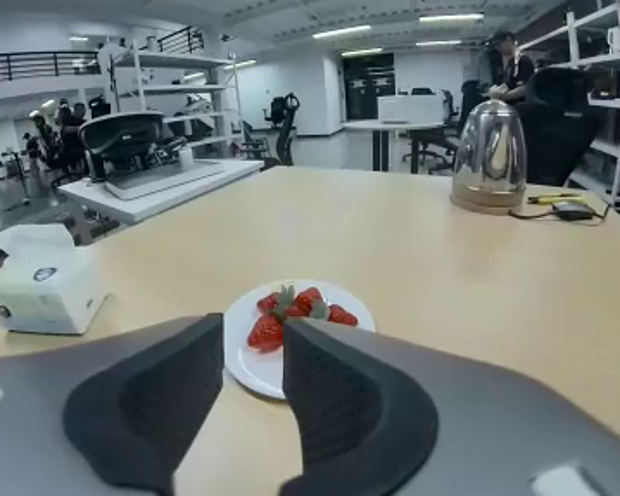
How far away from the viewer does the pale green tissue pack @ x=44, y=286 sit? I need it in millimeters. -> 194 mm.
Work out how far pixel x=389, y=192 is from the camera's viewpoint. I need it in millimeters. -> 619 mm.
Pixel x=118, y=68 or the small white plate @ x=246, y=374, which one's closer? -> The small white plate @ x=246, y=374.
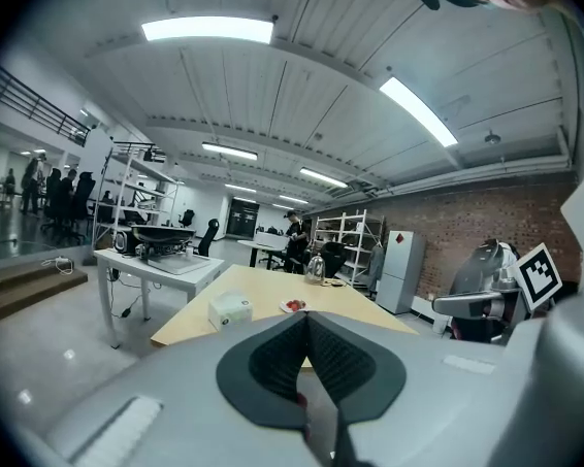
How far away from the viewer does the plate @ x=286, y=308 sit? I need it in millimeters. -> 660 mm.
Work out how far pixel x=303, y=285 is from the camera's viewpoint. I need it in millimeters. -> 1077 mm.
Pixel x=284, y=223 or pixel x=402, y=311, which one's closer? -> Pixel x=402, y=311.
